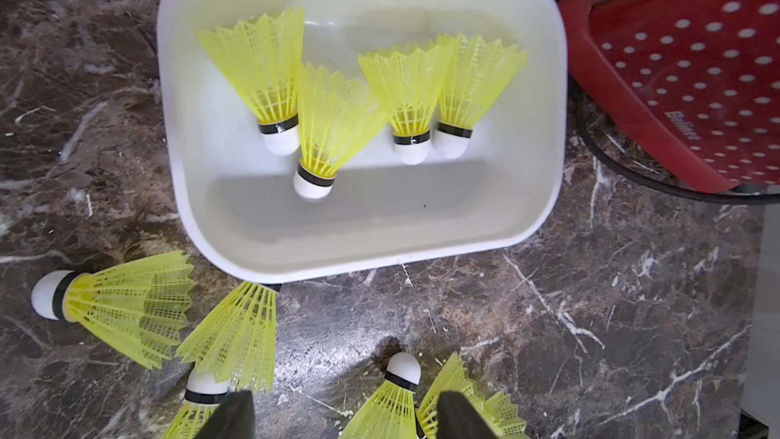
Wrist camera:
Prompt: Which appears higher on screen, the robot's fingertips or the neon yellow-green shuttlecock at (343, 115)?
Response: The neon yellow-green shuttlecock at (343, 115).

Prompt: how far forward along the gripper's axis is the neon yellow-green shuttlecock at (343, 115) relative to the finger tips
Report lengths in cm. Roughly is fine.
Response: 14 cm.

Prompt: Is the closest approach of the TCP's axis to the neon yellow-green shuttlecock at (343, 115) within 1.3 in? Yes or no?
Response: No.

